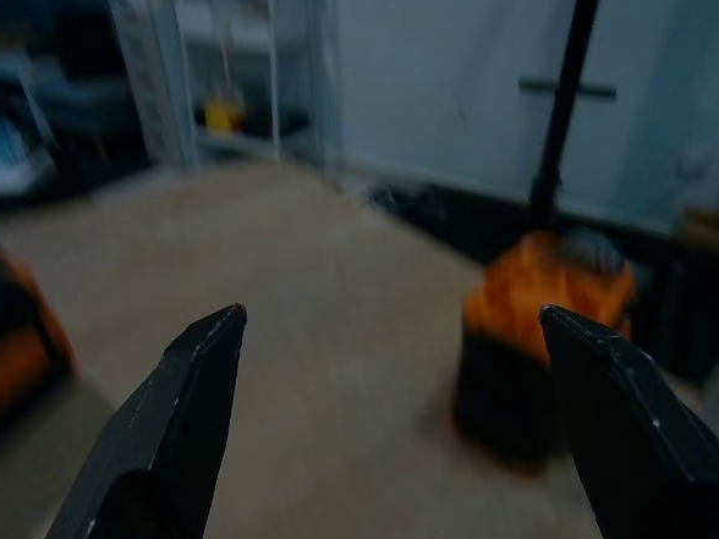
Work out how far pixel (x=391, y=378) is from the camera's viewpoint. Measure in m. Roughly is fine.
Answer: About 0.30m
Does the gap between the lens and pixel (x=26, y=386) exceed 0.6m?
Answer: No
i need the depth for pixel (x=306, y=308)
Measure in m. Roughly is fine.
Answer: About 0.36m
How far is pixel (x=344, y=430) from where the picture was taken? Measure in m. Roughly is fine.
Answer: About 0.26m
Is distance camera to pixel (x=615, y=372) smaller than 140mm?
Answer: Yes
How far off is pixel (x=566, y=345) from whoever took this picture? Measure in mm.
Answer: About 98mm
